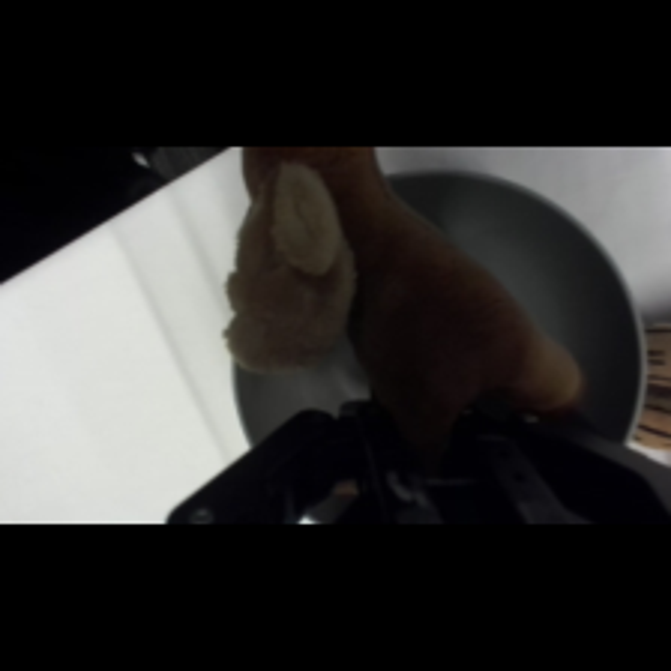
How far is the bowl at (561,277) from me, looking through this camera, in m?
approximately 0.174 metres
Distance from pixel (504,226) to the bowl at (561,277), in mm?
approximately 37 millimetres
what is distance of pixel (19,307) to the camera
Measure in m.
approximately 0.249 metres
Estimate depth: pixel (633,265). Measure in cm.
approximately 19.4 centimetres
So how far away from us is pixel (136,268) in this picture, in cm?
approximately 23.3 centimetres
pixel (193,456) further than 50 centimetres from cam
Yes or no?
no
